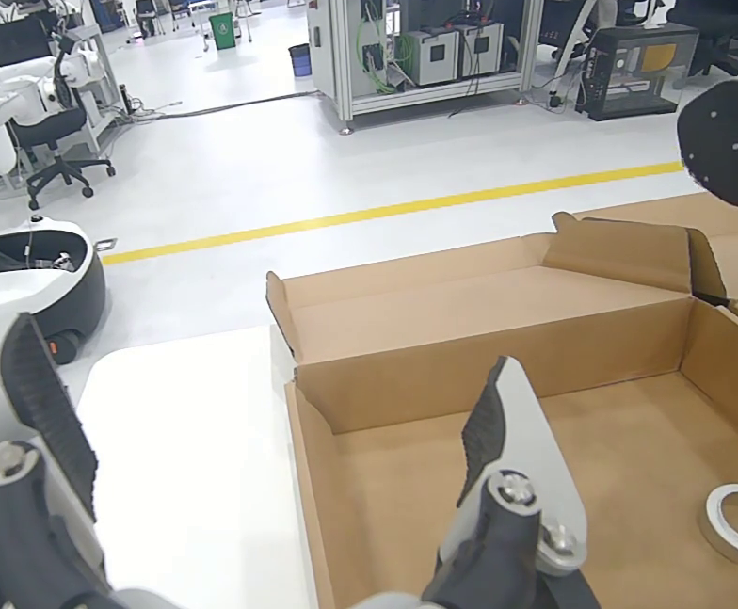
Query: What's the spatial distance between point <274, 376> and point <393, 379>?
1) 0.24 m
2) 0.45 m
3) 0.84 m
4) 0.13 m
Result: 4) 0.13 m
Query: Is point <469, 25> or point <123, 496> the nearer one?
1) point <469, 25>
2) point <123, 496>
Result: 2) point <123, 496>
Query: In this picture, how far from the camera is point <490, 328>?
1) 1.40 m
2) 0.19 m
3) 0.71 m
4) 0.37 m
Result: 4) 0.37 m
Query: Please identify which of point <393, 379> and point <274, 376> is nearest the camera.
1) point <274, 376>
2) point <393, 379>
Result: 2) point <393, 379>
